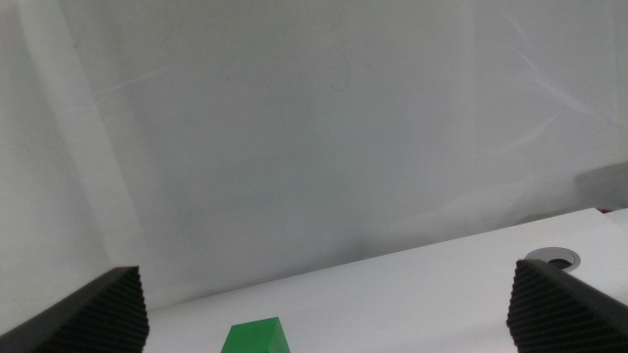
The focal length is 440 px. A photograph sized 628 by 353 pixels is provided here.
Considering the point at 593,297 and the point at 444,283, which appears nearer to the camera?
the point at 593,297

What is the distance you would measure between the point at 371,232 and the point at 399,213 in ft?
0.157

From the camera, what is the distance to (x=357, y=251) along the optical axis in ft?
2.050

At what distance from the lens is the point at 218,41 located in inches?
21.41

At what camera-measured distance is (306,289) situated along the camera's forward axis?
570 millimetres

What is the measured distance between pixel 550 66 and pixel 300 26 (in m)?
0.323

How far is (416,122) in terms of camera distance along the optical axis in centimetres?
57.8

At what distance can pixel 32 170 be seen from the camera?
0.577 m

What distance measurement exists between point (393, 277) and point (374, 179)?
13.2cm

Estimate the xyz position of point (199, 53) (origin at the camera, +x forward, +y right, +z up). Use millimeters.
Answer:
(547, -132, 154)

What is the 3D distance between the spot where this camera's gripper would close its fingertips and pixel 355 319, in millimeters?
387

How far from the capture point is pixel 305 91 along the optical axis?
56.1 cm

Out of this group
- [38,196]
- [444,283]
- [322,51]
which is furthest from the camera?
[38,196]

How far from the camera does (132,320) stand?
0.370 feet

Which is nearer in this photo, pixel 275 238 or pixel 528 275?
pixel 528 275

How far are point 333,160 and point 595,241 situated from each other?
1.040ft

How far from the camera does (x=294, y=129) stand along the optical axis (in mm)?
574

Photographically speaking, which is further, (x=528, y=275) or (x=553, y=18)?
(x=553, y=18)

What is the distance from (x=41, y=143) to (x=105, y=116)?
0.091 meters

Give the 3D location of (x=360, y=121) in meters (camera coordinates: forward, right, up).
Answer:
(0.574, 0.069, 0.075)

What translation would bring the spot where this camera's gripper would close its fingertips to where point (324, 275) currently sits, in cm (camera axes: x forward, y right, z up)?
(47.5, 1.5, -9.7)

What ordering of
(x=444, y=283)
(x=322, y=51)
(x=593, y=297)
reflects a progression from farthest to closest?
(x=322, y=51)
(x=444, y=283)
(x=593, y=297)

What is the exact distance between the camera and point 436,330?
43.1cm

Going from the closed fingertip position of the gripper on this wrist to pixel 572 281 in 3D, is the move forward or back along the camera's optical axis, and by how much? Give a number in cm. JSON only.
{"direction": "back", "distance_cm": 1.9}

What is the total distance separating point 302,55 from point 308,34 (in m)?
0.025

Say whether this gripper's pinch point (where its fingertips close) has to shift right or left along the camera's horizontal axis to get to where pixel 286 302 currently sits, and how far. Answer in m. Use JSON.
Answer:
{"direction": "left", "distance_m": 0.034}

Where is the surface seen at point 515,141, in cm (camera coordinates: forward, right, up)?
(59.3, 27.7, 4.9)
